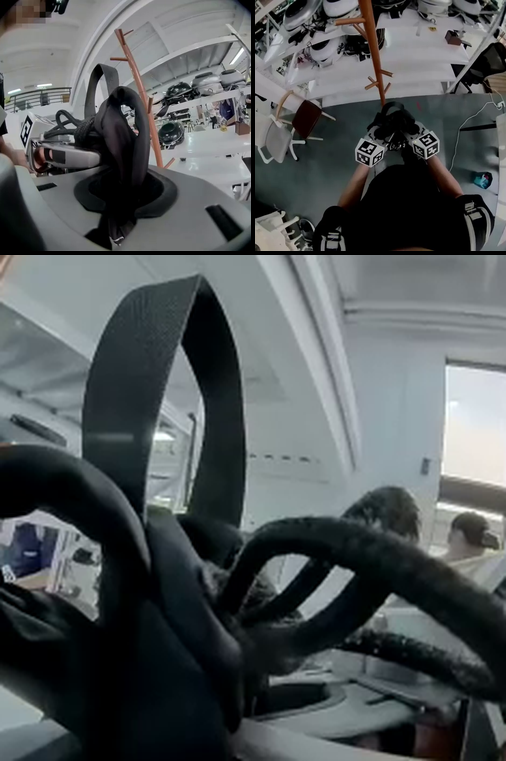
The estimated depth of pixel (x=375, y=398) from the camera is four hundred thirty-seven centimetres.
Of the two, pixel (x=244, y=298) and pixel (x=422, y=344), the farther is pixel (x=422, y=344).
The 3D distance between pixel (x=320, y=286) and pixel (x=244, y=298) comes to fifty-one centimetres.
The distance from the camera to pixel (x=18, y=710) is ninety-one centimetres.
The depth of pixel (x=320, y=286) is one hundred eighty-three centimetres.
